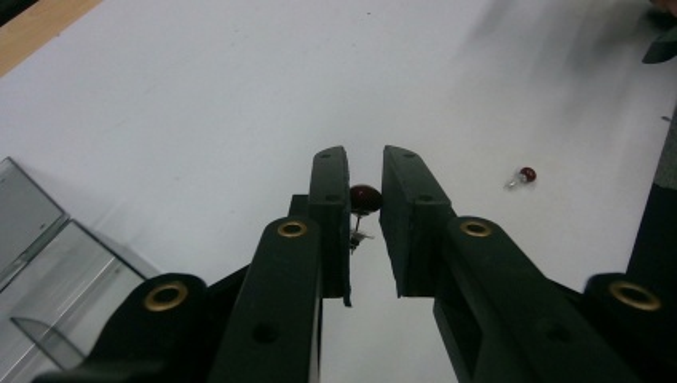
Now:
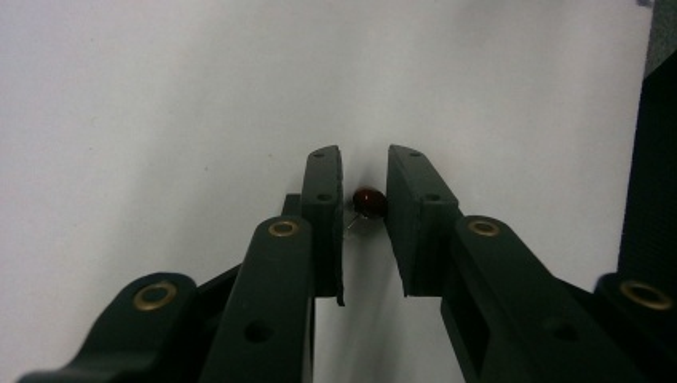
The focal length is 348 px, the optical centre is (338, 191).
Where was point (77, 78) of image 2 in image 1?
[385, 102]
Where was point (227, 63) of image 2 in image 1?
[454, 108]
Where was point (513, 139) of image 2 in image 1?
[591, 164]
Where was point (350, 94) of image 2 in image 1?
[512, 131]
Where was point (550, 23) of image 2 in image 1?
[615, 118]
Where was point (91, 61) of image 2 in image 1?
[392, 96]
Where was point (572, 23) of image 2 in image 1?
[626, 120]
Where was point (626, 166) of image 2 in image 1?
[650, 186]
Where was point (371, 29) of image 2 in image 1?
[524, 106]
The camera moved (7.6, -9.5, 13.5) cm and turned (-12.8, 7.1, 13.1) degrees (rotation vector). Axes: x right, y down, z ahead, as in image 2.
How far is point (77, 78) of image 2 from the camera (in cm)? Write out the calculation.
In image 1: (385, 102)
Lens distortion: small
Corrected for the turn = (385, 102) rotated by (12.8, -7.1, -13.1) degrees = (312, 10)
Parallax in x = 312 - 77 = 235 px
Pixels from centre = 312 - 338 = -26 px
Depth = (focal length × move right - pixels from centre × move ahead) / parallax = (348 × 7.6 - (-26) × 13.5) / 235 = (2644.8 - (-351)) / 235 = 2995.8 / 235 = 12.7 cm
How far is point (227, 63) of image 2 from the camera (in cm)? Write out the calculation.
In image 1: (454, 108)
Lens distortion: small
Corrected for the turn = (454, 108) rotated by (12.8, -7.1, -13.1) degrees = (384, 3)
Parallax in x = 384 - 227 = 157 px
Pixels from centre = 384 - 338 = 46 px
Depth = (focal length × move right - pixels from centre × move ahead) / parallax = (348 × 7.6 - 46 × 13.5) / 157 = (2644.8 - 621) / 157 = 2023.8 / 157 = 12.9 cm
